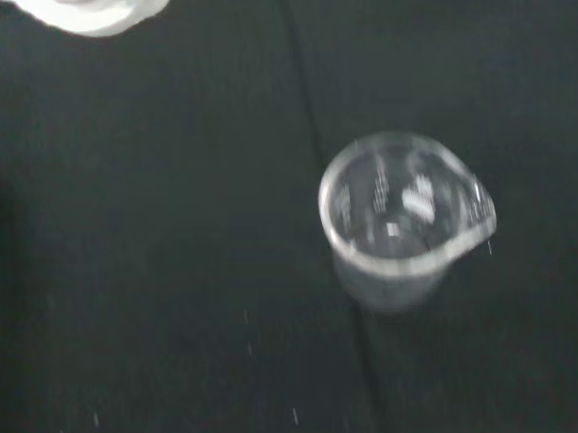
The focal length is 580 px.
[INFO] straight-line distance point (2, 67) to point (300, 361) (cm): 24
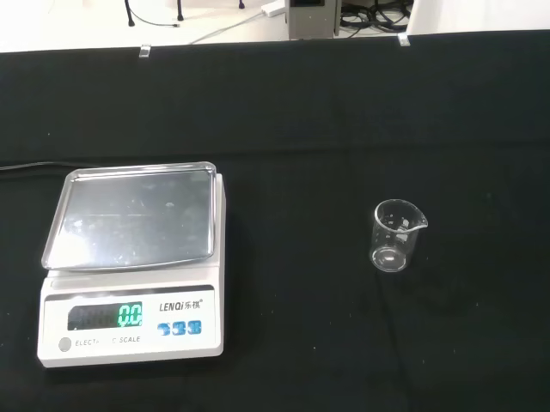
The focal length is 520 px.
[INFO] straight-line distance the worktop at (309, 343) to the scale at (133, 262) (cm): 21
